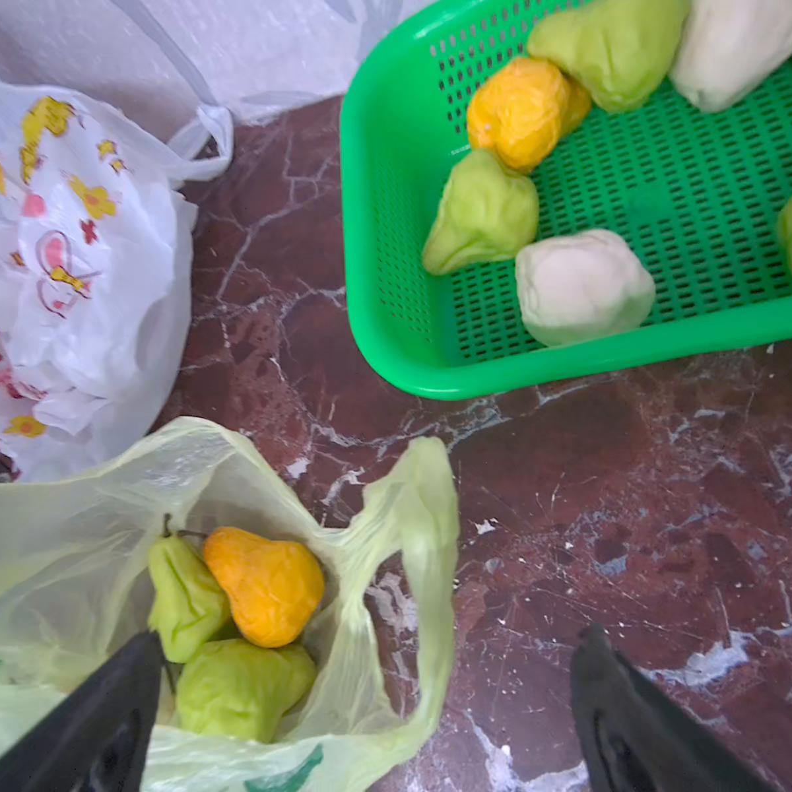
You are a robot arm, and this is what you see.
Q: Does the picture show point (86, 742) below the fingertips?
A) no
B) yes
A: B) yes
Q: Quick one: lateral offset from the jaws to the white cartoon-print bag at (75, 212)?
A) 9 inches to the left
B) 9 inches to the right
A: A) 9 inches to the left
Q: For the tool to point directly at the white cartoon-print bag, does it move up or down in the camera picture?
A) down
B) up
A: B) up
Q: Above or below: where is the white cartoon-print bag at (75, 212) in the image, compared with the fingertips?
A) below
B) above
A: B) above
